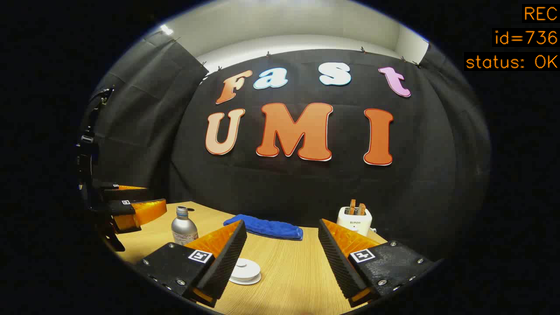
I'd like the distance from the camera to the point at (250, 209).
0.690 metres
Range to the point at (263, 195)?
0.674 metres
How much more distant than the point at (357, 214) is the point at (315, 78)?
0.221 metres
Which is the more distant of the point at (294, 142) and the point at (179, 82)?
the point at (179, 82)
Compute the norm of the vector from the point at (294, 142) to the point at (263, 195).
0.330 metres
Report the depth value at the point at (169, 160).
0.820 metres
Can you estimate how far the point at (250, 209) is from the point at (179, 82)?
1.251 metres
